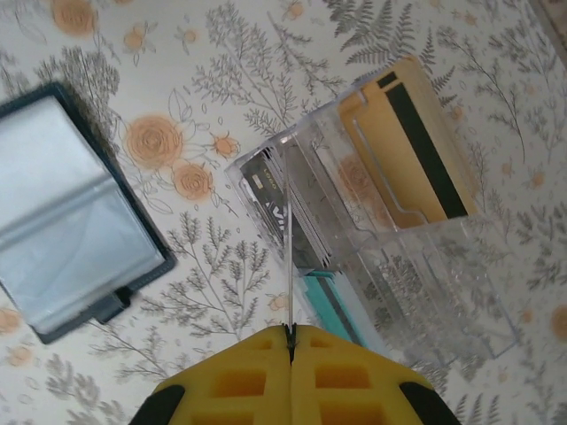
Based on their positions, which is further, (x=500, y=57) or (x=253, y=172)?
(x=500, y=57)

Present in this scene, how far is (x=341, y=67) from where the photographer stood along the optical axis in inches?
11.94

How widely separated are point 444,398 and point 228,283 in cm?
23.7

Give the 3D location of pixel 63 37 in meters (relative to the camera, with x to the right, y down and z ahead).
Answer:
(-0.162, -0.127, 0.249)

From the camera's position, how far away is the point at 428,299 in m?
0.323

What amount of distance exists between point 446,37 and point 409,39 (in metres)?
0.042

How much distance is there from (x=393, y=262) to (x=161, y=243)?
0.201 m

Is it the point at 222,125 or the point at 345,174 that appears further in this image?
the point at 345,174

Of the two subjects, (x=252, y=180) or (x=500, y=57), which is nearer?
(x=252, y=180)

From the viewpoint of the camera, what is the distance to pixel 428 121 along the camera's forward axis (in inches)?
7.41

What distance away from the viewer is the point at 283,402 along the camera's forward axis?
5.8 cm

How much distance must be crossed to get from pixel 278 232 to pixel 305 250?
0.110 ft

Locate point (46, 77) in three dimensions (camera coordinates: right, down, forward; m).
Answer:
(-0.173, -0.097, 0.246)

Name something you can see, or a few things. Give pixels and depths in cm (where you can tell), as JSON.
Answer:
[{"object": "yellow card", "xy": [412, 150], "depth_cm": 20.2}, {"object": "clear box", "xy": [443, 293]}, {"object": "thin card", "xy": [290, 240]}]

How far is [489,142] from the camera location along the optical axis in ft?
1.124

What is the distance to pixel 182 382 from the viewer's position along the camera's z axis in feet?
0.212

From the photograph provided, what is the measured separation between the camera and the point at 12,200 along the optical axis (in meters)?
0.231

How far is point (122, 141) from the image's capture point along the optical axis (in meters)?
0.258
